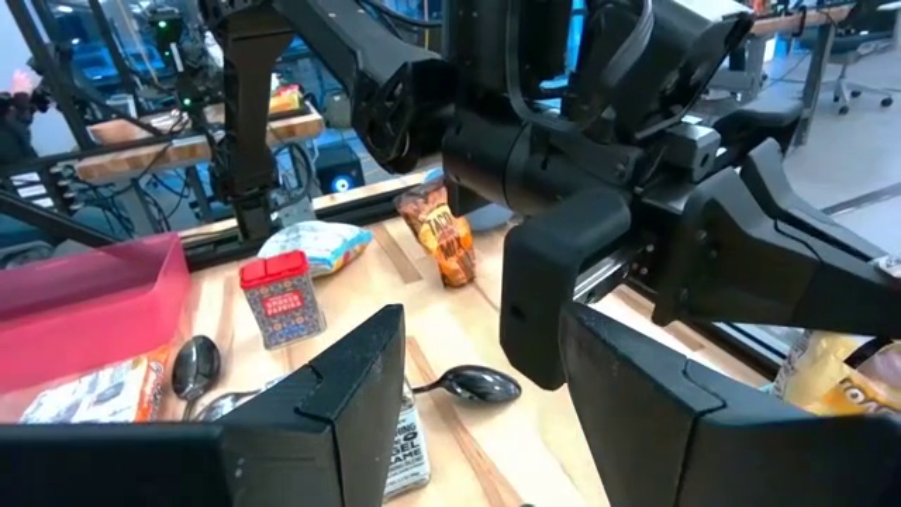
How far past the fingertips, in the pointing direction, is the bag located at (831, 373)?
42 mm

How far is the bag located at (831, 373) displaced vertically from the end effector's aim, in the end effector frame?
44 mm down

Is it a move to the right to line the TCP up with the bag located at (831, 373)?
yes

